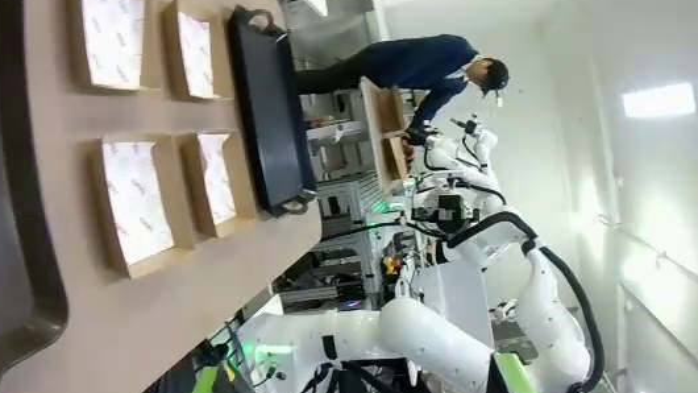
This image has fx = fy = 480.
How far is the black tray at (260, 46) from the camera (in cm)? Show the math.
Actual size: about 39.5 cm
Opposite edges: (252, 11), (288, 211)
Apparent size = sqrt((288 - 252)^2 + (211 - 11)^2) = 203 px
Distance from the camera = focal length * actual size / apparent size = 480 * 39.5 / 203 = 93.4 cm
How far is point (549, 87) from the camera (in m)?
4.602
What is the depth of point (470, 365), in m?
0.918
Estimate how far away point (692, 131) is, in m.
2.095
